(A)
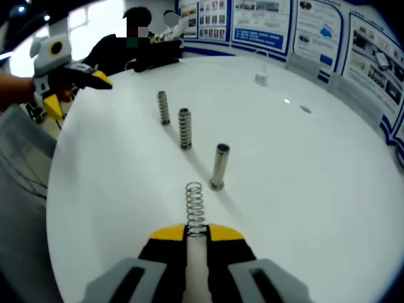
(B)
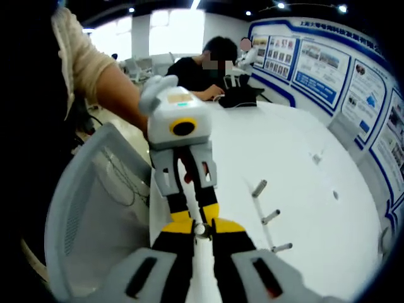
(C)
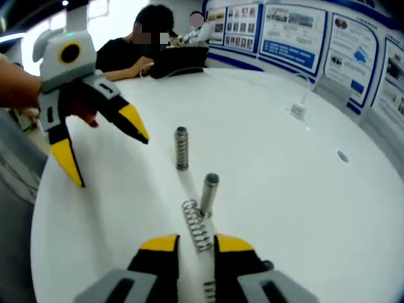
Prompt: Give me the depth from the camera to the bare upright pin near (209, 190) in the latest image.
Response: The camera is 4.6 inches from the bare upright pin near (209, 190) in the latest image.

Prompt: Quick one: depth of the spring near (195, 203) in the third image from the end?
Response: 5.7 inches.

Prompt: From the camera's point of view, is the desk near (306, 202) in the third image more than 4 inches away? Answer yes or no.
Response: yes

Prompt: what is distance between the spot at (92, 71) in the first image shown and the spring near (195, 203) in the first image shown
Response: My estimate is 10.2 inches.

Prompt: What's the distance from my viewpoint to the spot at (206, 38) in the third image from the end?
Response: Close to 104.6 inches.

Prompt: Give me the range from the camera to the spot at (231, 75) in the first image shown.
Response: That's 18.5 inches.

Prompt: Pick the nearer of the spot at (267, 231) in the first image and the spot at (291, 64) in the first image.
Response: the spot at (267, 231) in the first image

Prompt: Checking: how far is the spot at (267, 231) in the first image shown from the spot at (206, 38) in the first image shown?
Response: Just about 144.9 inches.

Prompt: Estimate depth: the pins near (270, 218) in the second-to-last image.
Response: It's roughly 8.7 inches from the lens.

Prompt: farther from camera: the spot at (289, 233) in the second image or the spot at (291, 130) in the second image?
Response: The farther one is the spot at (291, 130) in the second image.

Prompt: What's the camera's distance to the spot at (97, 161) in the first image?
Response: It's about 7.1 inches away.

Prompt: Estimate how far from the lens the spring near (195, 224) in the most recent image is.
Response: It's about 5.6 inches away.

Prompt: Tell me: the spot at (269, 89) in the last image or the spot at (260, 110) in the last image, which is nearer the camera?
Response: The spot at (260, 110) in the last image, by the look of it.

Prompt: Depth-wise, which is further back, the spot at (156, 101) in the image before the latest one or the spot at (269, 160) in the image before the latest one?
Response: I think the spot at (269, 160) in the image before the latest one.

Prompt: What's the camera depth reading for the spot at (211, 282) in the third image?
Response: Roughly 3.9 inches.

